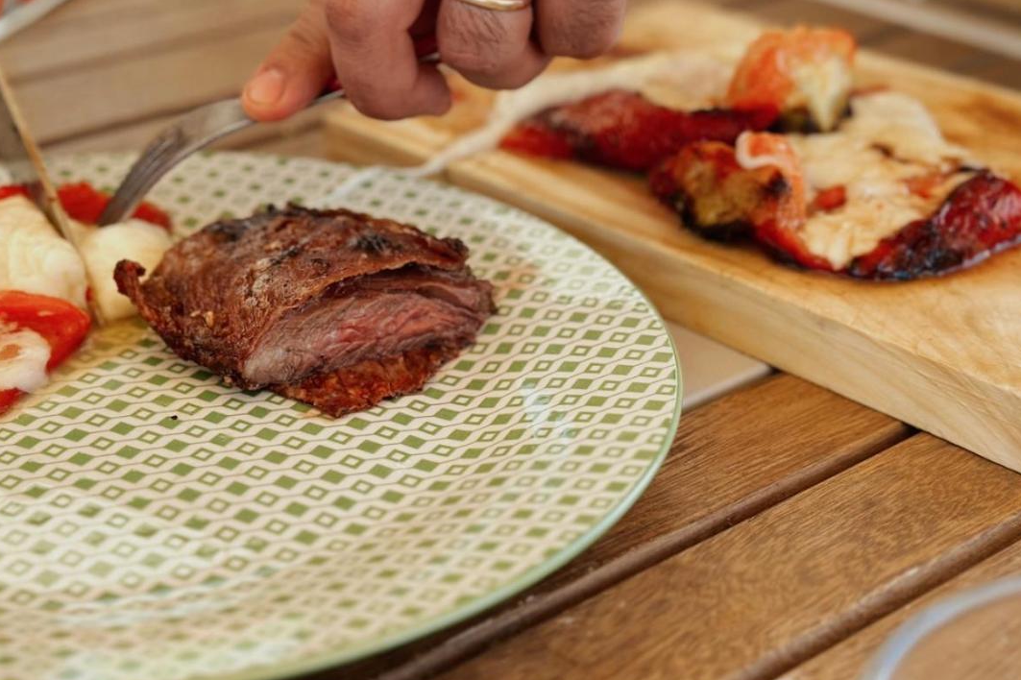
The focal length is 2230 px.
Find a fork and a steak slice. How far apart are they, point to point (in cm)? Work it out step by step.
Fork: pixel (428, 52), depth ≈ 56.9 cm
Steak slice: pixel (315, 304), depth ≈ 51.9 cm
Offset across the image ≈ 6.8 cm
Depth offset = 56.9 − 51.9 = 5.0 cm
Total distance = √(offset across the image² + depth offset²) = √(6.8² + 5.0²) = 8.4 cm
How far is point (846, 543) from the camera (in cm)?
48.1
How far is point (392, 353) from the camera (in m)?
0.525
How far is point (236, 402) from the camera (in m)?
0.515
